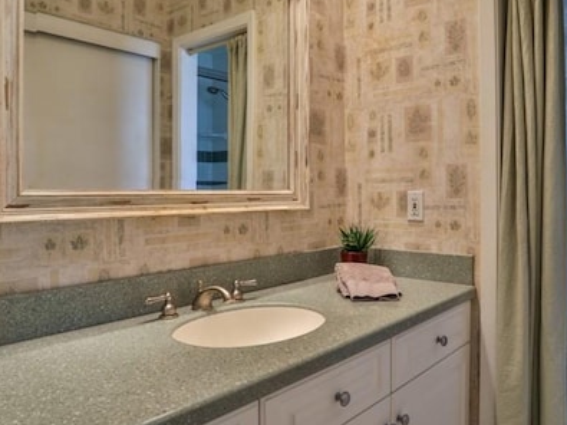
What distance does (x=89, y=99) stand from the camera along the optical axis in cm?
118

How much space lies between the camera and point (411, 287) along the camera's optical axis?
156 centimetres

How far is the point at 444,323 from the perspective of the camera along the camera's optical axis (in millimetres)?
1413

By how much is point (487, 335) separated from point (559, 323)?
0.79 feet

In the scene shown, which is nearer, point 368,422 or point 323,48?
point 368,422

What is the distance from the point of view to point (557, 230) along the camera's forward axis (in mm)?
1447

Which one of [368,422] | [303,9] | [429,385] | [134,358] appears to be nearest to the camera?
[134,358]

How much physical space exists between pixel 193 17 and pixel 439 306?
3.82ft

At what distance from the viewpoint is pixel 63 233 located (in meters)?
1.13

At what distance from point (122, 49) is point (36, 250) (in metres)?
0.56

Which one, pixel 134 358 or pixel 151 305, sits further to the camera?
pixel 151 305

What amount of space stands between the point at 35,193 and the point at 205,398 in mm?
637

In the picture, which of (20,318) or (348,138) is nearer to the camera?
(20,318)

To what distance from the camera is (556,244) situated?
1447 millimetres

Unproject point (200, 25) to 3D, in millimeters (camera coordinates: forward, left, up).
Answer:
(1410, 252, 580)

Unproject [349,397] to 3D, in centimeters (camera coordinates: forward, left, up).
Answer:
(105, -16, -43)

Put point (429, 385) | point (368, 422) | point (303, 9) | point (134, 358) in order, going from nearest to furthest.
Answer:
point (134, 358)
point (368, 422)
point (429, 385)
point (303, 9)

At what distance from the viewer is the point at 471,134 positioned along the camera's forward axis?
1.58m

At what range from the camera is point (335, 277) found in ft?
5.69

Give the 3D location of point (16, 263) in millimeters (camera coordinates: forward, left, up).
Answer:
(1058, 583, -112)

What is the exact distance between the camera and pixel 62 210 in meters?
1.12

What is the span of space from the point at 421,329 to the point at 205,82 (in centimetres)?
100

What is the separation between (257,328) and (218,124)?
652 mm
